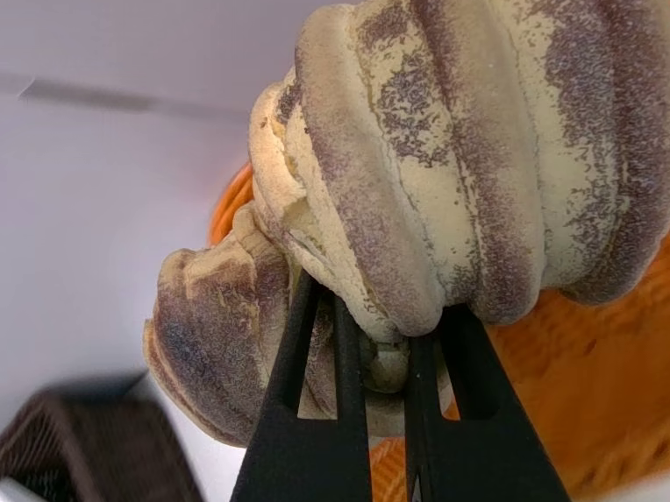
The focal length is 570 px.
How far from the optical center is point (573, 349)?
10.44 inches

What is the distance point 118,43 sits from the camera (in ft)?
0.659

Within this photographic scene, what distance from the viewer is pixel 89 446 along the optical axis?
42.2 cm

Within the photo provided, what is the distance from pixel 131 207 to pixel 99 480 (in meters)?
0.236

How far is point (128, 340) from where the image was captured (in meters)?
0.438

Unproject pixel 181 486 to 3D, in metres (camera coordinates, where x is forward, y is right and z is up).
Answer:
(0.467, -0.129, -0.198)

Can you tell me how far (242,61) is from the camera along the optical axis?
0.239 metres

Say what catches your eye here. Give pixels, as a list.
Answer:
- roll (455, 140)

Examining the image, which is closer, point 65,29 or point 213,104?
point 65,29

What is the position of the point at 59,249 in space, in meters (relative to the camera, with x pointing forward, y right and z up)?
(0.290, -0.143, 0.001)

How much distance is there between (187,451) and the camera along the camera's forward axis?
0.489 meters

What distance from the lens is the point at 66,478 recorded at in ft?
1.958

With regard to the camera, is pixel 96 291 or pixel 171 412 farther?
pixel 171 412

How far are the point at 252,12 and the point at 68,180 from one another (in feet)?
0.359

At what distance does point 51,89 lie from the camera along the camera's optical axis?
20.4 cm

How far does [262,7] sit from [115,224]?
0.459ft

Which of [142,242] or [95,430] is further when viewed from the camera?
[95,430]

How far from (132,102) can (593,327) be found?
22.2 centimetres
